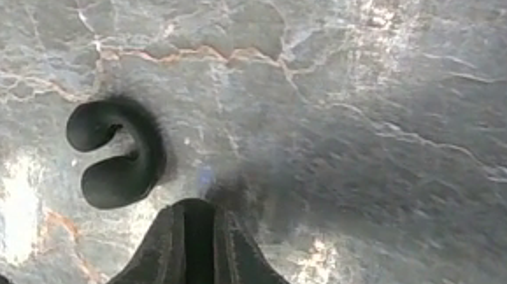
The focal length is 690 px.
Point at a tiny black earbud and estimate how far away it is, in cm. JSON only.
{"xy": [118, 181], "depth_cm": 16.3}
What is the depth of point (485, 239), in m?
0.125
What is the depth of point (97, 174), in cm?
16.4
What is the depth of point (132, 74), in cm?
16.5
